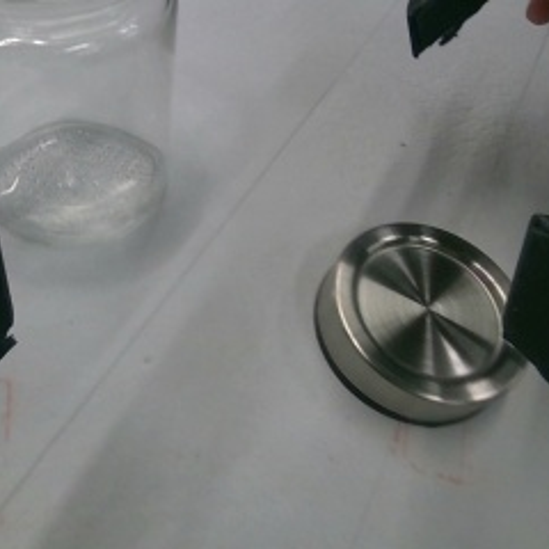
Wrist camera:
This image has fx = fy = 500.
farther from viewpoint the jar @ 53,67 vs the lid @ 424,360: jar
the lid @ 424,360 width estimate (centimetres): 6.8
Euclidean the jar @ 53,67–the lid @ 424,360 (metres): 0.197
